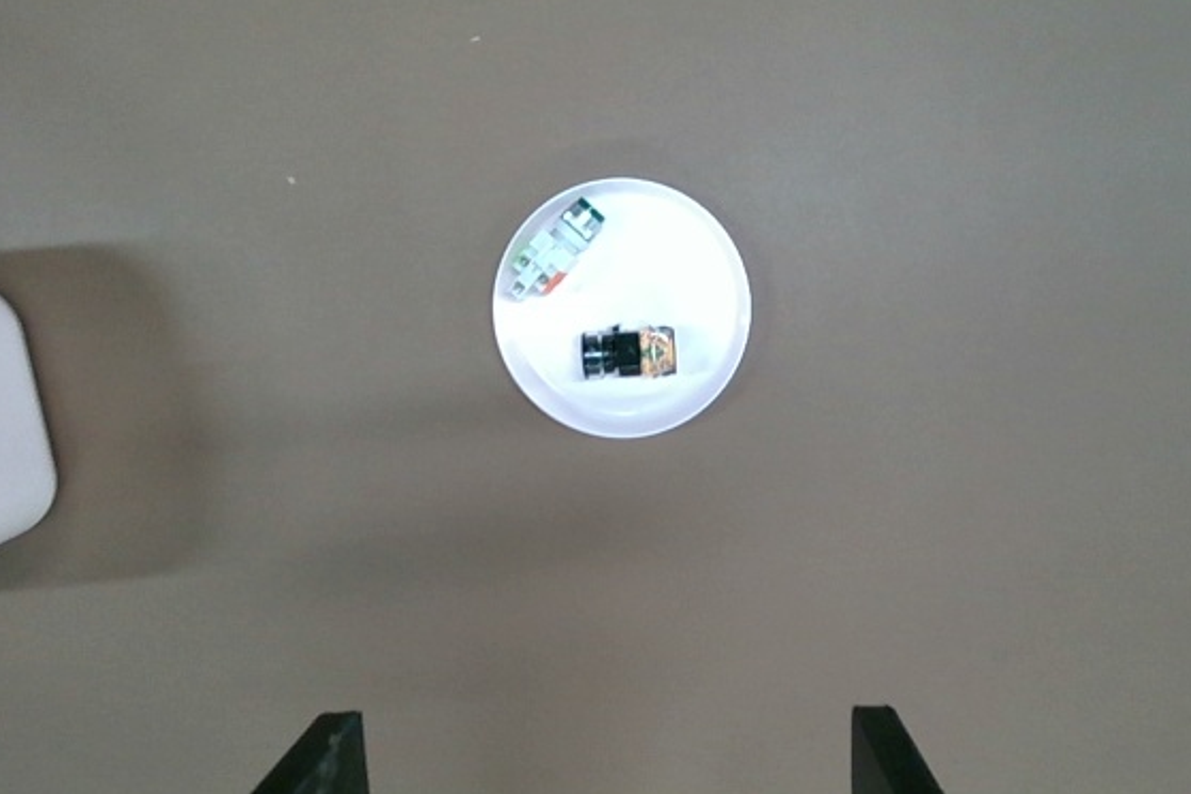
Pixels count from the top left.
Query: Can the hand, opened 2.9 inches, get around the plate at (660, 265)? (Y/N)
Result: N
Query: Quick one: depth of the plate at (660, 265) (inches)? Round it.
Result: 24 inches
